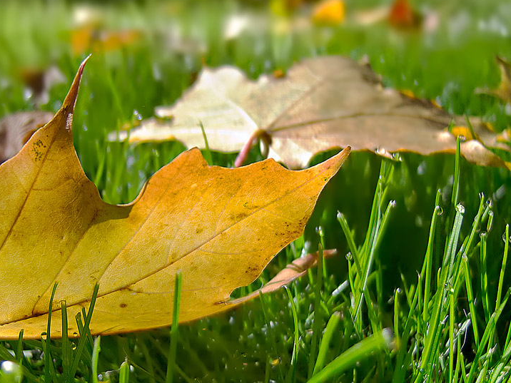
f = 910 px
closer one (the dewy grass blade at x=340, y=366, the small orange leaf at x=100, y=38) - the dewy grass blade
